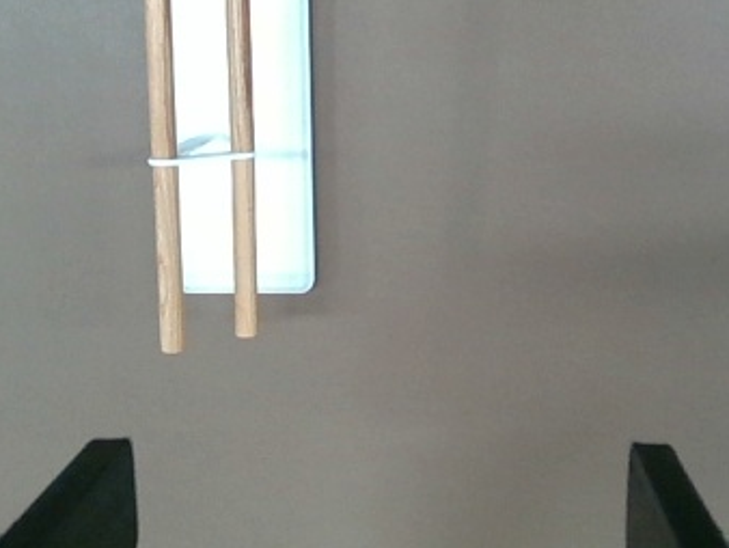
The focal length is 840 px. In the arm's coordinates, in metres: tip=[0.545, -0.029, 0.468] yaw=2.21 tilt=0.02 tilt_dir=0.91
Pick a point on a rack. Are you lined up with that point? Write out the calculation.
Rack: at (234, 139)
Where the gripper would land: (418, 193)
Error right in the image ≈ -0.116 m
Error up in the image ≈ 0.049 m
Image right, in the arm's axes = (cos(yaw), sin(yaw)) = (cos(2.21), sin(2.21)) = (-0.597, 0.803)
Image up, in the arm's axes = (-sin(yaw), cos(yaw)) = (-0.803, -0.597)
Move = error right * image right + error up * image up = -0.116 * (-0.597, 0.803) + 0.049 * (-0.803, -0.597) = (0.030, -0.122) m
Goal = tip + move = (0.545, -0.029) + (0.030, -0.122) = (0.575, -0.151) m
Length of the move = sqrt(0.030^2 + (-0.122)^2) = 0.126 m
Lined up (within 0.02 m)? 0.126 >= 0.02, so no
